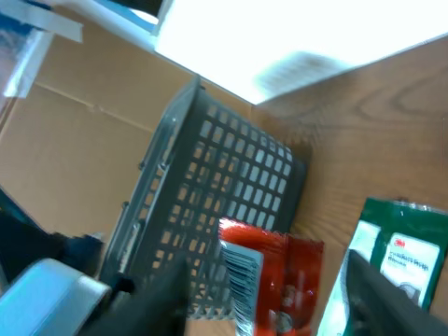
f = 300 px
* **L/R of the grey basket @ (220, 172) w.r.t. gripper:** left
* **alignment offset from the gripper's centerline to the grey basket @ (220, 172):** left by 7.2 centimeters; down by 14.8 centimeters
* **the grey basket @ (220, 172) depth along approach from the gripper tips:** 38.6 centimeters
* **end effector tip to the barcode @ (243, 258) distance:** 1.5 centimeters
